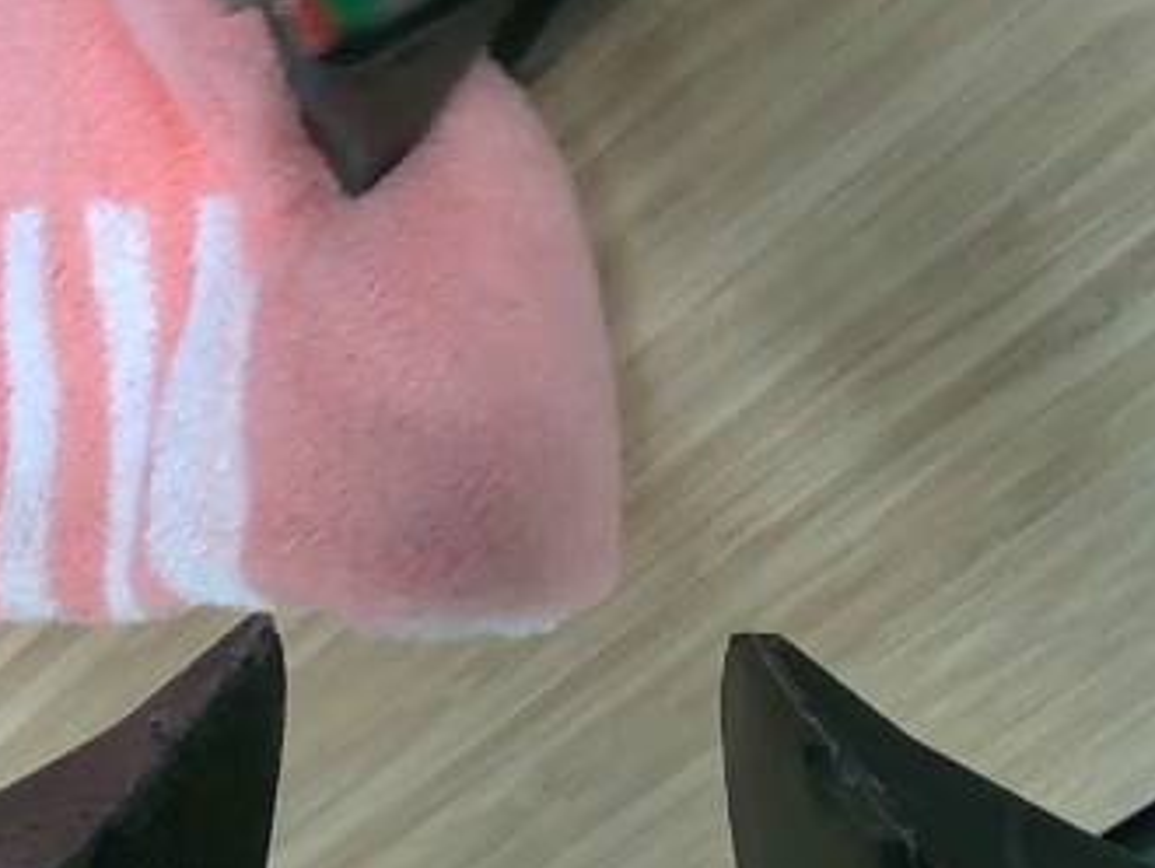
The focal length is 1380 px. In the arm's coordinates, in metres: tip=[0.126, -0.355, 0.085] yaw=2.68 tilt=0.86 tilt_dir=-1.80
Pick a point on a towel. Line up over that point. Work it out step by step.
Towel: at (159, 355)
Where the gripper would land: (630, 596)
Error right in the picture ~ -0.071 m
Error up in the picture ~ 0.038 m
Picture right, in the arm's axes = (cos(yaw), sin(yaw)) = (cos(2.68), sin(2.68)) = (-0.895, 0.445)
Picture up, in the arm's axes = (-sin(yaw), cos(yaw)) = (-0.445, -0.895)
Move = error right * picture right + error up * picture up = -0.071 * (-0.895, 0.445) + 0.038 * (-0.445, -0.895) = (0.047, -0.066) m
Goal = tip + move = (0.126, -0.355) + (0.047, -0.066) = (0.173, -0.421) m
Distance to move = sqrt(0.047**2 + (-0.066)**2) = 0.081 m
Lined up before moving (within 0.02 m)? 0.081 >= 0.02, so no
